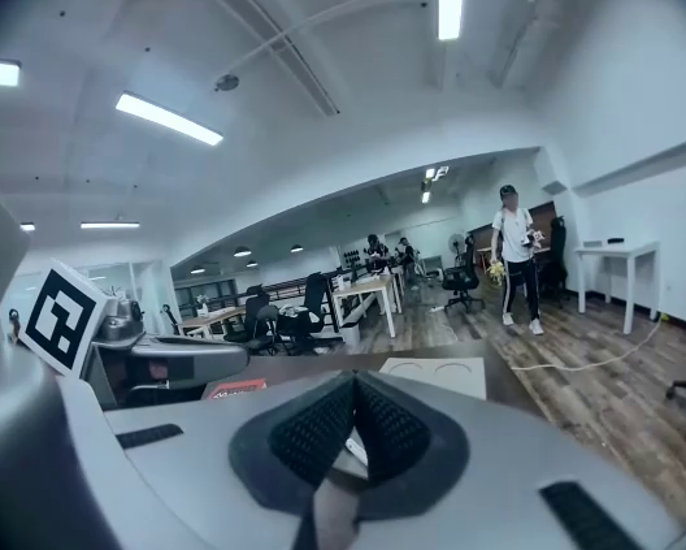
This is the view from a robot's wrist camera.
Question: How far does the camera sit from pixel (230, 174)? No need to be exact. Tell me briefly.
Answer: Estimated at 305 cm.

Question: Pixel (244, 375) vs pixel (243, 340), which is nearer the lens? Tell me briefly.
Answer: Pixel (244, 375) is closer to the camera.

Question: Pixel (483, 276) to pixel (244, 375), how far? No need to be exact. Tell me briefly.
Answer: Just about 548 cm.

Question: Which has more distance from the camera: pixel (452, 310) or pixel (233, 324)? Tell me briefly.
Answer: Farther: pixel (233, 324)

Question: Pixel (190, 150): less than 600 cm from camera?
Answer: yes

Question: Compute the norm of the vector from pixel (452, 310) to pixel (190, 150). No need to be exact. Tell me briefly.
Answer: Straight line: 502 cm.

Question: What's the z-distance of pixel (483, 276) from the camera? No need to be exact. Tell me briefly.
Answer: 436 cm.

